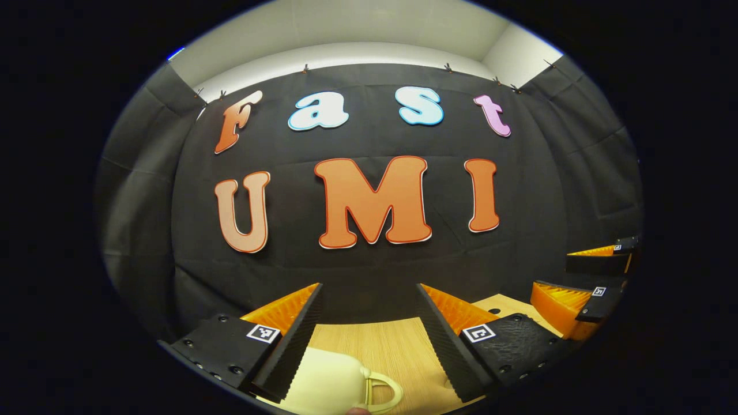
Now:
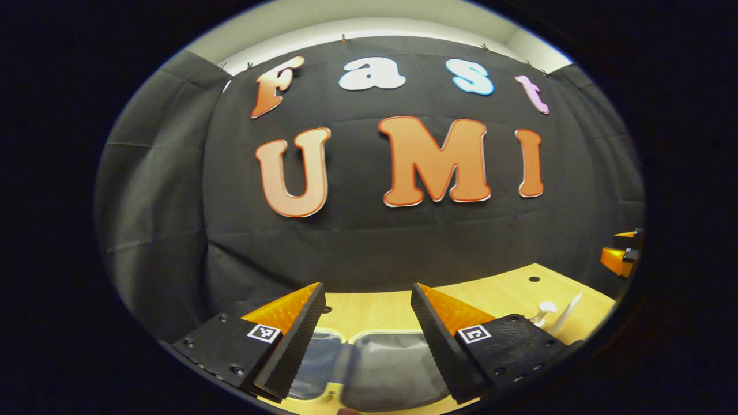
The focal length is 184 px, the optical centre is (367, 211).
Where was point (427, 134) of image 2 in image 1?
[361, 176]
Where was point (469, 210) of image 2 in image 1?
[410, 249]
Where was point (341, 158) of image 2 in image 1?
[281, 200]
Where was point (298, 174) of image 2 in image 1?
[246, 214]
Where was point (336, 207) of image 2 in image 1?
[278, 246]
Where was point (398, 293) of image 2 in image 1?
[343, 326]
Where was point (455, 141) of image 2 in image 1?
[390, 182]
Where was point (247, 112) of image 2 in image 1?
[212, 146]
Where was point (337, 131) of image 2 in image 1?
[278, 173]
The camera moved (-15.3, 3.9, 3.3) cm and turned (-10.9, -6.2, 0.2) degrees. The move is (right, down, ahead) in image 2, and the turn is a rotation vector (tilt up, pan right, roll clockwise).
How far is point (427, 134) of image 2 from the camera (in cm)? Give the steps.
In image 1: (361, 176)
Lens distortion: too large to triangulate
Depth ≈ 54.0 cm
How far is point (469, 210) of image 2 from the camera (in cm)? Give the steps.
In image 1: (410, 249)
Lens distortion: too large to triangulate
Depth ≈ 58.6 cm
